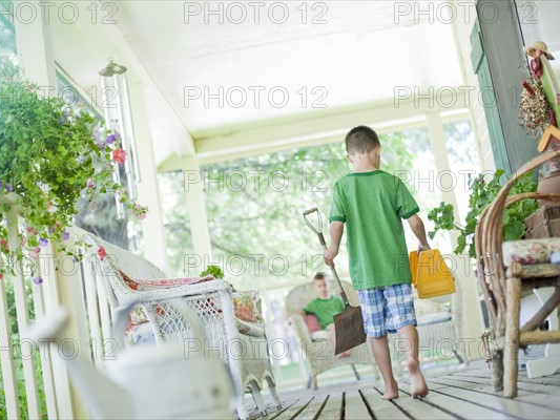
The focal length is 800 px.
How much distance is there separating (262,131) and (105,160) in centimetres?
525

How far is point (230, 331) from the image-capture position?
3.15m

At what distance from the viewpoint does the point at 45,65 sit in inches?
155

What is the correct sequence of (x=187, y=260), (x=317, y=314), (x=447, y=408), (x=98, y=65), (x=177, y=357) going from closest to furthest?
(x=177, y=357), (x=447, y=408), (x=98, y=65), (x=317, y=314), (x=187, y=260)

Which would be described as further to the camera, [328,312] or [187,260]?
[187,260]

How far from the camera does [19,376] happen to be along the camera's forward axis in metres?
4.27

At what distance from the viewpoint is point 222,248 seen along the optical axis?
12211 millimetres

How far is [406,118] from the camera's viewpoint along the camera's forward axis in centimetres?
847

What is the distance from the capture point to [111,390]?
1394mm

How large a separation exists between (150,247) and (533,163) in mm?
4122

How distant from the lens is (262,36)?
243 inches

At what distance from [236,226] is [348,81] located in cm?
492

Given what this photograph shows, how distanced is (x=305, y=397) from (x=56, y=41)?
2.88 metres

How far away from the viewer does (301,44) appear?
6436 mm

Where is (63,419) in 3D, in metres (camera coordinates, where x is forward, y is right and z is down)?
(3.32, -0.89, 0.87)

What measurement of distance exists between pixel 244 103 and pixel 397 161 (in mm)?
4060

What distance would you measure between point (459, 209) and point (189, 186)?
9.85 feet

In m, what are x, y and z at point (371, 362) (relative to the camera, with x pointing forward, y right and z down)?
(7.04, 0.80, 1.34)

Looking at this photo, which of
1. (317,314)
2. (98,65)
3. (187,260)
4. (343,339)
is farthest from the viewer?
(187,260)

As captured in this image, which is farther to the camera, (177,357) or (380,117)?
(380,117)

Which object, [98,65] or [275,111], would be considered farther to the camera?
[275,111]

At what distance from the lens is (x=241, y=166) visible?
1201 cm

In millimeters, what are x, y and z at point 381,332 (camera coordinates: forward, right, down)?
(3364, 427, 513)
